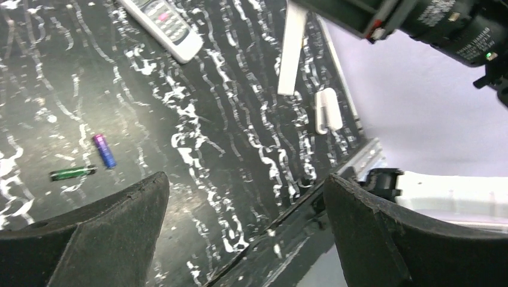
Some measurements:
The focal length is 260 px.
the green battery at (72, 173) fingertip range:
0.239 m
the purple battery at (104, 150) forward distance from tips along the gripper's pointing direction:
0.112 m
the purple battery at (104, 150) L-R distance from jaws:
0.172 m left
